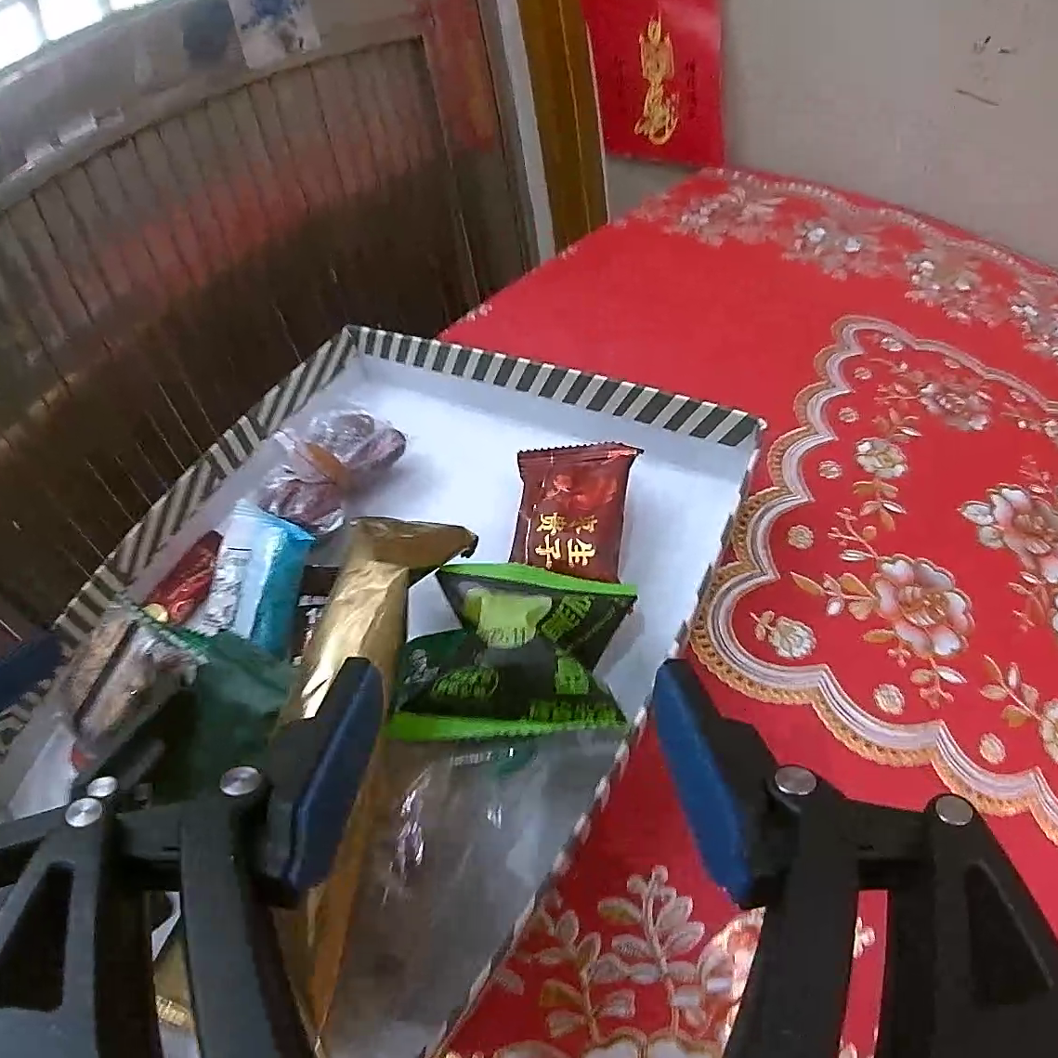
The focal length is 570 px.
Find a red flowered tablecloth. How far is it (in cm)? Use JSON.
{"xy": [988, 542], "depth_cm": 19.2}
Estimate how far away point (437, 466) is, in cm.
26.4
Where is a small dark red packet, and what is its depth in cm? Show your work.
Location: (575, 505)
Opposite edges: (521, 497), (624, 515)
Span in the image = √((624 - 521)² + (515 - 497)²) = 105 px
True span ≈ 3.9 cm
Distance = focal length × true span / span in the image = 570 × 3.9 / 105 = 21.2 cm
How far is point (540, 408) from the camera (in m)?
0.261
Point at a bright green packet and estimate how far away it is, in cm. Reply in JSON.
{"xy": [524, 645], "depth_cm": 14.6}
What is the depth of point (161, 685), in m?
0.160
